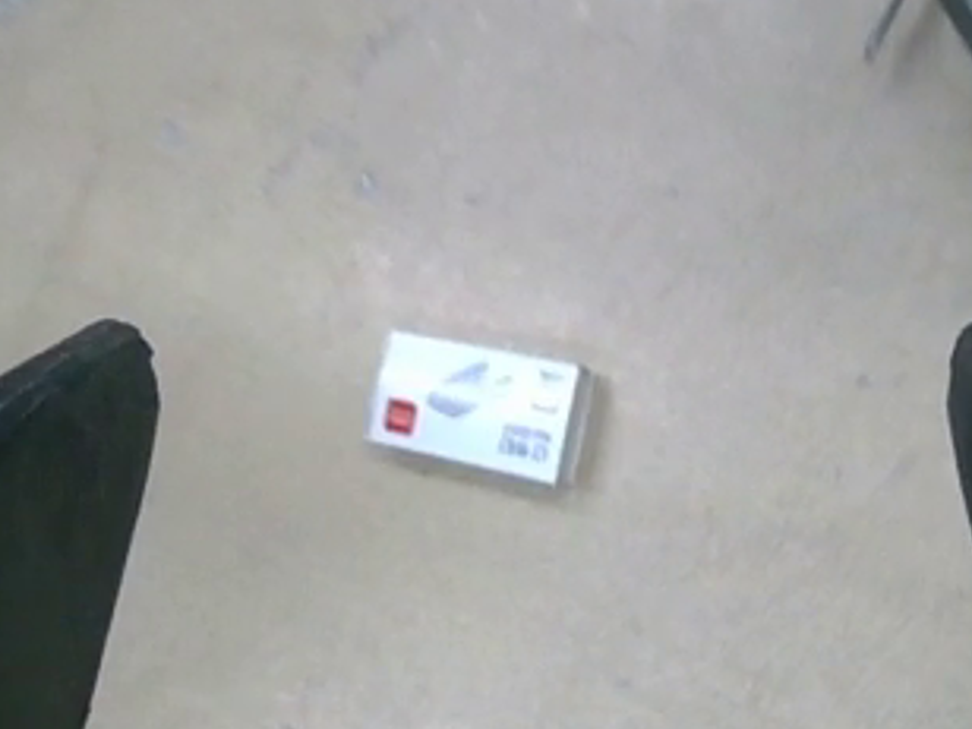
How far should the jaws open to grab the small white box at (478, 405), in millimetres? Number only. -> 31
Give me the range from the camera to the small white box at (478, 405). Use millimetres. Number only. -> 357
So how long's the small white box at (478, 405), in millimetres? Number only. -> 57
